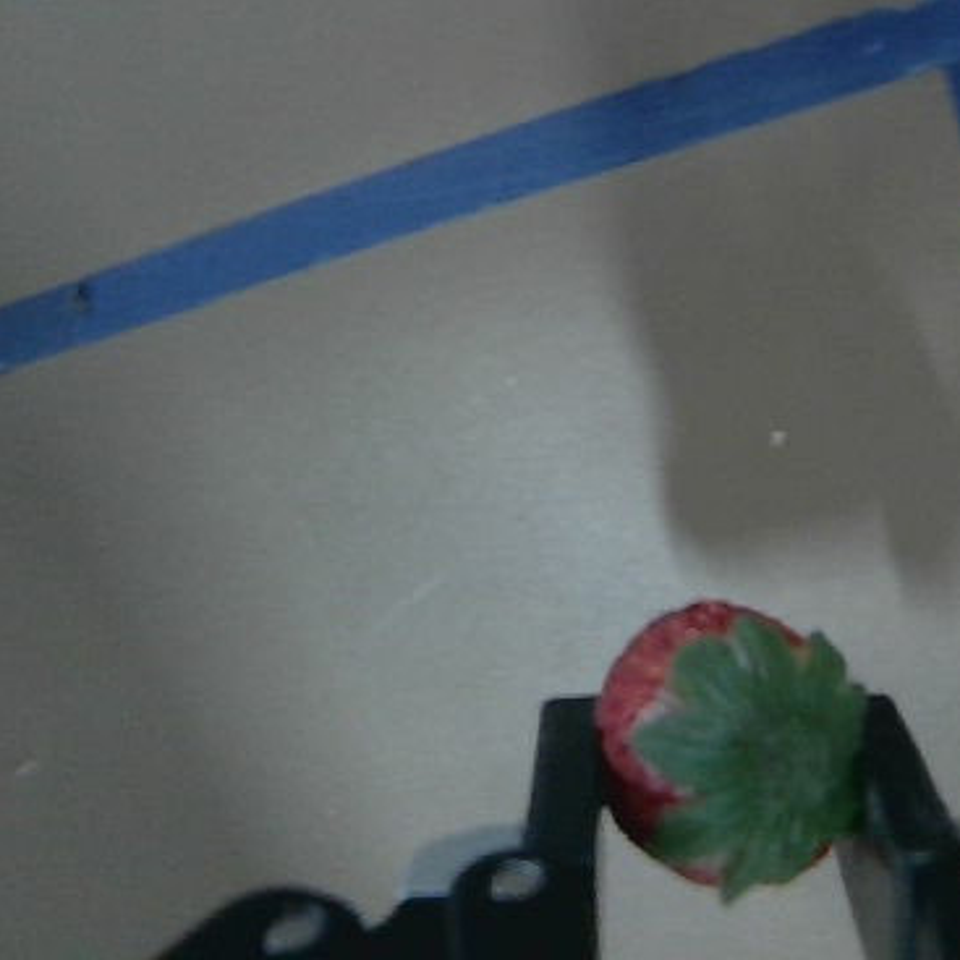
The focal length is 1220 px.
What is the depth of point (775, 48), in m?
0.161
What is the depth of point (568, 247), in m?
0.172
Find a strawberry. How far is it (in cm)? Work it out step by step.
Location: (731, 712)
Edge pixels: (722, 895), (735, 605)
Span in the image = √((735 - 722)² + (895 - 605)²) = 290 px
Physical span ≈ 3.2 cm
Distance = focal length · physical span / span in the image = 1220 · 3.2 / 290 = 13.5 cm
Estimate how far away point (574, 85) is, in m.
0.166
